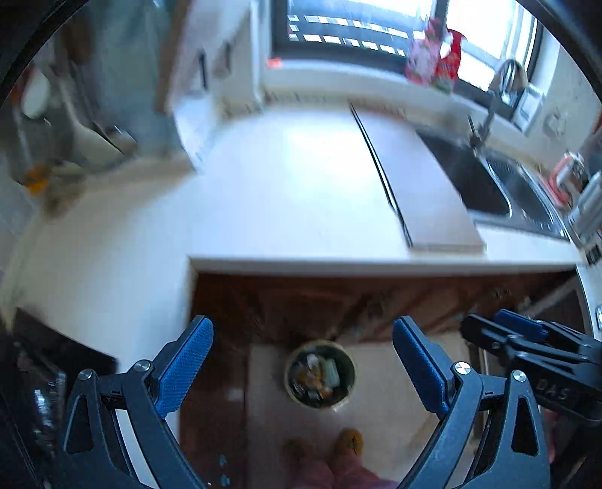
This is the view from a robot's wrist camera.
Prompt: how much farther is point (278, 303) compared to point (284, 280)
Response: The gap is 0.103 m.

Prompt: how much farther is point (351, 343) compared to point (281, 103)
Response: The gap is 0.356 m.

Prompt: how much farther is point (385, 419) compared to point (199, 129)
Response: The gap is 0.368 m.

